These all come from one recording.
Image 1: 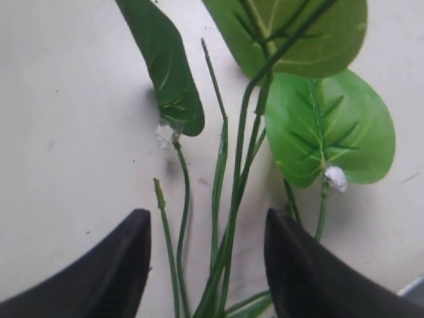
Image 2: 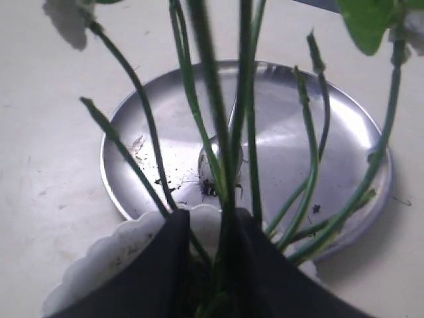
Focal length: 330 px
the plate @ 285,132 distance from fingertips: 219 mm
